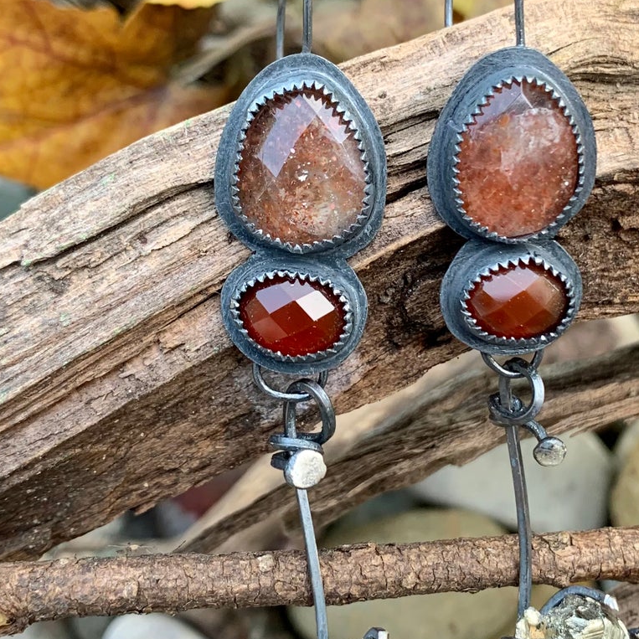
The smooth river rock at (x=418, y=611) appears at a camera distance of 0.187 m.
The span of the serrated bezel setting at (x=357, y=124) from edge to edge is 0.013 m.
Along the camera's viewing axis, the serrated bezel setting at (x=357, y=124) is 0.136 m out.
